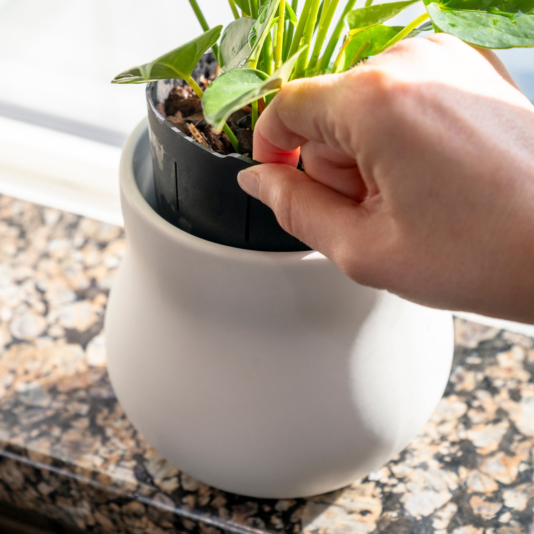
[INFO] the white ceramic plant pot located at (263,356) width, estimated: 6 in
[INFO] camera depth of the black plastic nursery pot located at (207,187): 15 in
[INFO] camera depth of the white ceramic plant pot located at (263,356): 16 in
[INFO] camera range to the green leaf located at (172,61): 13 in
